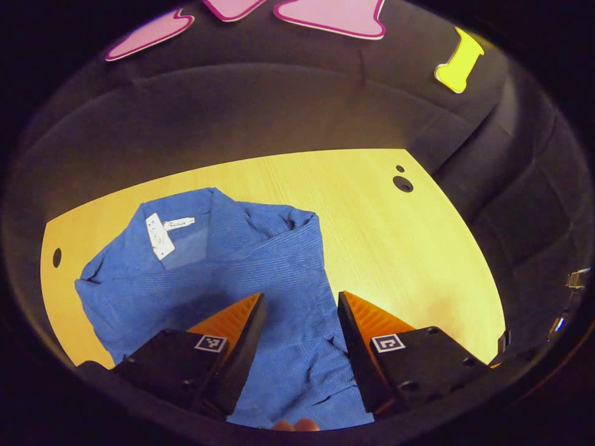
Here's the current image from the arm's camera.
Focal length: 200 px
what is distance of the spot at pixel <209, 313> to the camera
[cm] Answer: roughly 20.5 cm
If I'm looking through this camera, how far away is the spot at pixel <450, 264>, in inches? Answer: roughly 13.0 in
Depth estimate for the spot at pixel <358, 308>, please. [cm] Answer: roughly 11.1 cm
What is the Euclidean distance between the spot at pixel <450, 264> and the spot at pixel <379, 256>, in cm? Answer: roughly 19.5 cm
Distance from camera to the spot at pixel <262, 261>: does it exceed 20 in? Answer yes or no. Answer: no
